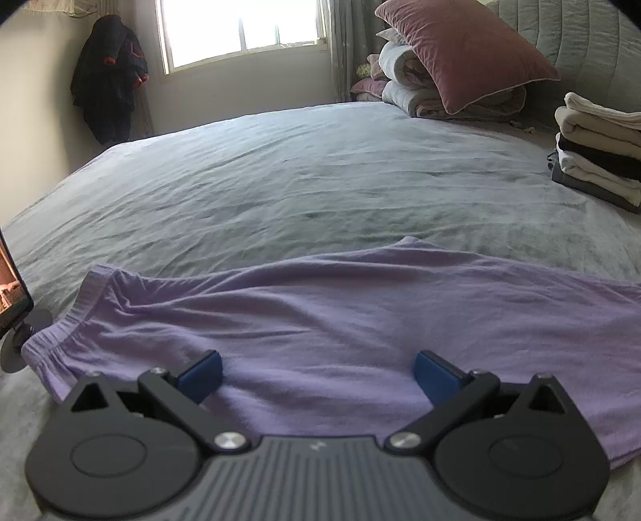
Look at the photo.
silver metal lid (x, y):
Not in frame.
dark coat (x, y):
(110, 75)
the grey bed sheet @ (301, 176) z-depth (mm):
398
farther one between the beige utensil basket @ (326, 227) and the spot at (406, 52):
Beige utensil basket not found.
lilac garment position in the image:
(341, 316)
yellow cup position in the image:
Not in frame.
